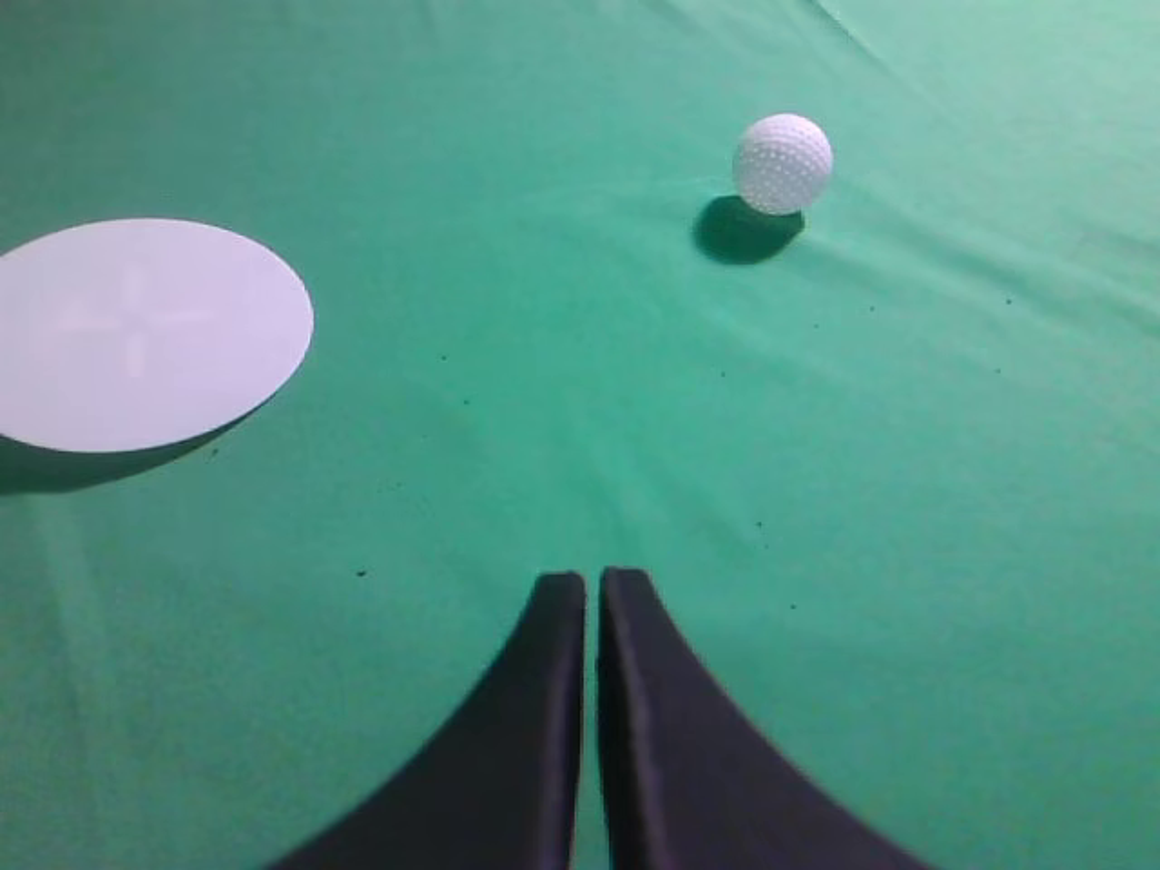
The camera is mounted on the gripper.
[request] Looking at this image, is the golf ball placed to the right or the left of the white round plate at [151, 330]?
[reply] Right
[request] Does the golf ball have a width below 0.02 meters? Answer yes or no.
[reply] No
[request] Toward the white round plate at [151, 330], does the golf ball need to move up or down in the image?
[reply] Down
